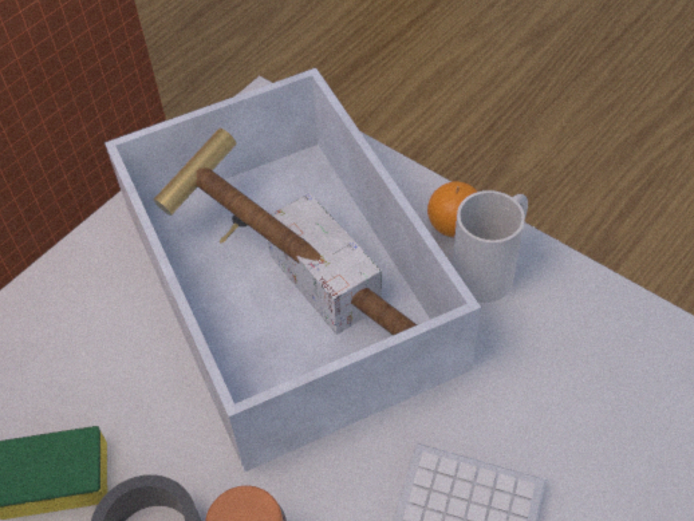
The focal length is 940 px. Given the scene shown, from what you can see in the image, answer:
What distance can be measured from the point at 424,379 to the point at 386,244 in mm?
186

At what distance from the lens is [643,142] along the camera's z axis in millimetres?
2171

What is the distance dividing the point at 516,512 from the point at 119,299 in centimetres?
49.4

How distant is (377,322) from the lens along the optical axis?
3.256 feet

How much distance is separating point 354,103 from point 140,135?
127.0 centimetres

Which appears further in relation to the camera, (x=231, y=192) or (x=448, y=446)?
(x=231, y=192)

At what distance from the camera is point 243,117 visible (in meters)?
1.11

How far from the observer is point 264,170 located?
117.7cm

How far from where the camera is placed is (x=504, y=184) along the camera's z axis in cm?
211.1

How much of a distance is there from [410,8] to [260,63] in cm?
43.1

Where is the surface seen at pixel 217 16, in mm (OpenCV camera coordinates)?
(-342, -644, 2491)

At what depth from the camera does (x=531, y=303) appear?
3.443 feet

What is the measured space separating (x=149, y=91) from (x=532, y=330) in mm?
797

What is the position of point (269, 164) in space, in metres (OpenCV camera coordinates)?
(-0.097, -0.121, 1.183)

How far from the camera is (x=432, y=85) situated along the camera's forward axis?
7.573ft

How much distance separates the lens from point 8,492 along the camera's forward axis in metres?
0.90

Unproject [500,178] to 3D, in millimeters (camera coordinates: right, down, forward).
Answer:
(343, -183, 2121)

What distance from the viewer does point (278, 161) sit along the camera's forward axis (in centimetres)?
118.5

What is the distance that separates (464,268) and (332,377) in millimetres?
223
